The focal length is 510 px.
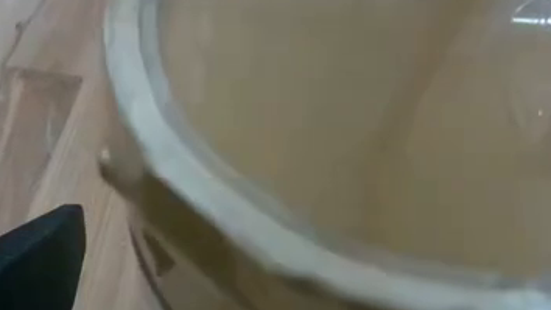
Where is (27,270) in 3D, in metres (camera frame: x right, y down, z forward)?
(-0.039, 0.018, 0.076)

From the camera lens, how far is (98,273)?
5.63 inches

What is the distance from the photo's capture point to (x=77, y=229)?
0.098 m

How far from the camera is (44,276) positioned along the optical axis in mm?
82

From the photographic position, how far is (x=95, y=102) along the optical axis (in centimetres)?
18.1

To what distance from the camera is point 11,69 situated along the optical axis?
0.604ft

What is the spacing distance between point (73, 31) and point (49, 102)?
1.57 inches

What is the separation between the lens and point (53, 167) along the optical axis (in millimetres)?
162

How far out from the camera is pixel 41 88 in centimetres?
18.1

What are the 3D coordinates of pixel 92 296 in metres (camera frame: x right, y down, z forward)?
(-0.052, 0.040, 0.139)

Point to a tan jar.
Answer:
(386, 120)

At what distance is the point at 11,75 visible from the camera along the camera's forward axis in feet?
0.598
